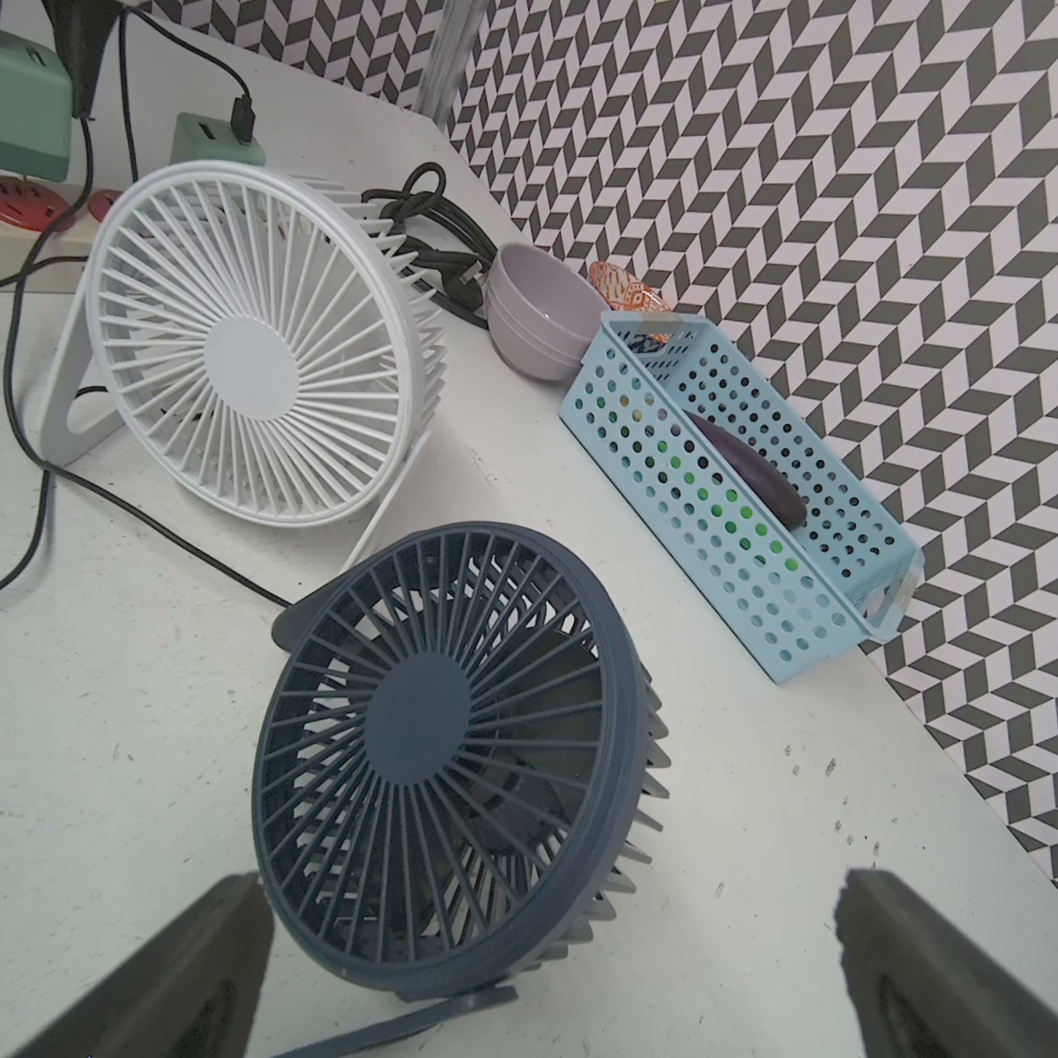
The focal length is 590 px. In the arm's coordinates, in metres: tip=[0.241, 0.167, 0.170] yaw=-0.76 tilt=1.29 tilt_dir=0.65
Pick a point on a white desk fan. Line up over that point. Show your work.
White desk fan: pixel (250, 317)
Going straight down, the gripper lands at: (289, 1035)
Gap right in the image ≈ -0.092 m
Gap up in the image ≈ 0.182 m
Image right, in the arm's axes = (cos(yaw), sin(yaw)) = (cos(-0.76), sin(-0.76)) = (0.725, -0.689)
Image up, in the arm's axes = (-sin(yaw), cos(yaw)) = (0.689, 0.725)
Move = gap right × image right + gap up × image up = -0.092 × (0.725, -0.689) + 0.182 × (0.689, 0.725) = (0.059, 0.195) m
New position = tip + move = (0.241, 0.167) + (0.059, 0.195) = (0.300, 0.362) m
Distance to move = √(0.059² + 0.195²) = 0.204 m
Lined up before moving (within 0.02 m)? 0.204 ≥ 0.02, so no
